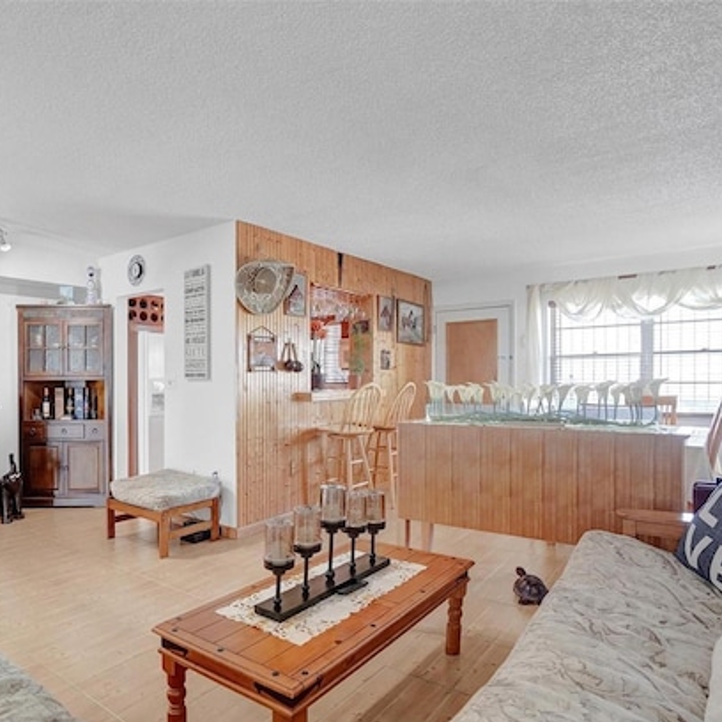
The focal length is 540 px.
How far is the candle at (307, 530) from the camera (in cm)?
191.4
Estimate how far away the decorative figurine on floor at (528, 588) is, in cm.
291.6
